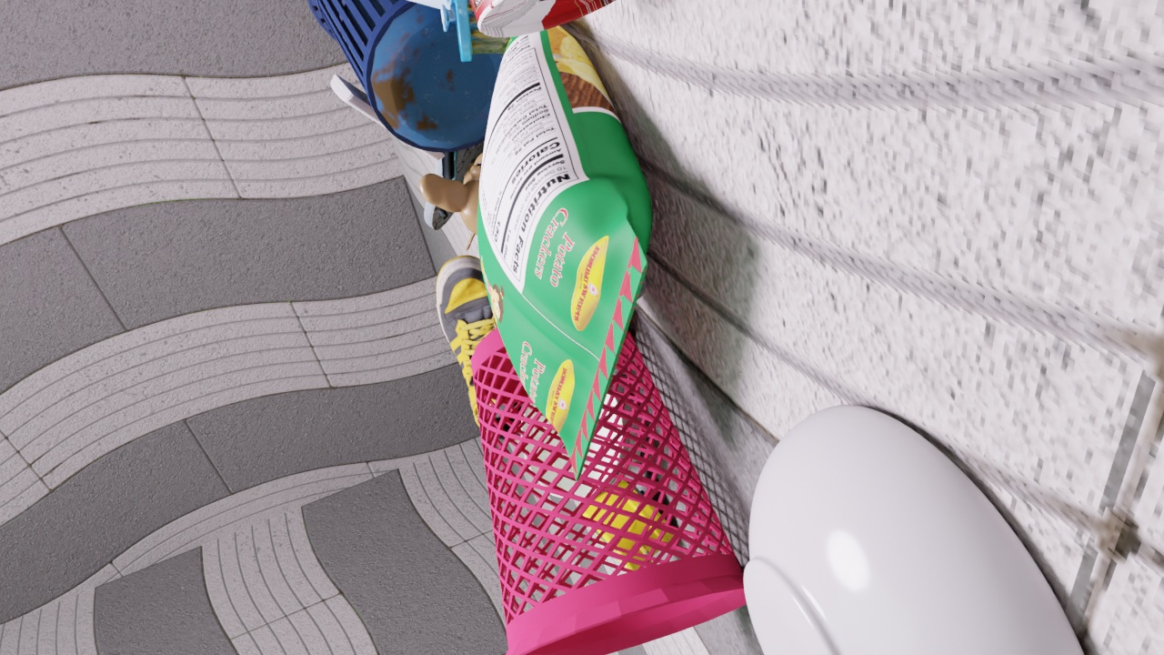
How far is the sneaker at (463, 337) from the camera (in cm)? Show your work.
Edge pixels: (443, 264), (480, 426)
True size across the view ≈ 20.2 cm
Size in pixels = √((480 − 443)² + (426 − 264)²) = 166 px
Focal length ≈ 830 px
Distance from the camera = focal length × true size / size in pixels = 830 × 20.2 / 166 = 101.0 cm
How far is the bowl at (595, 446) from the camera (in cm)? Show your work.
Edge pixels: (542, 477), (623, 424)
True size across the view ≈ 8.7 cm
Size in pixels = √((623 − 542)² + (477 − 424)²) = 97 px
Distance from the camera = focal length × true size / size in pixels = 830 × 8.7 / 97 = 74.4 cm
